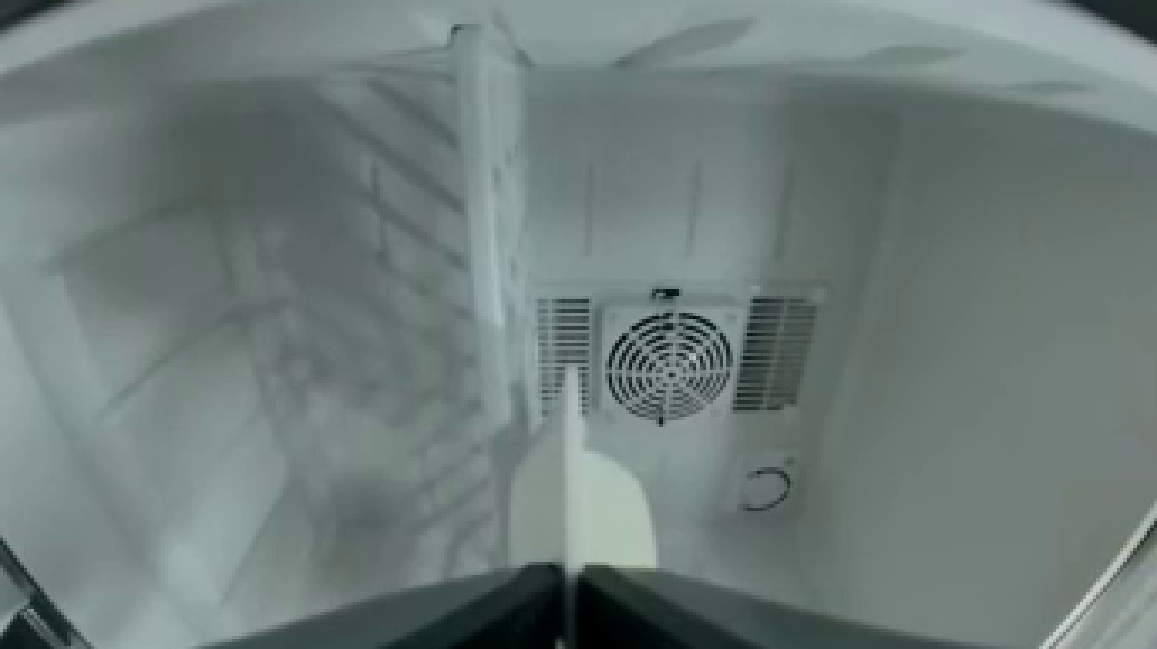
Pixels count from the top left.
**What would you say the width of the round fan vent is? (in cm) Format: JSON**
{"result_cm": 8.2}

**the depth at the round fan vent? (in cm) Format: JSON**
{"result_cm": 30.7}

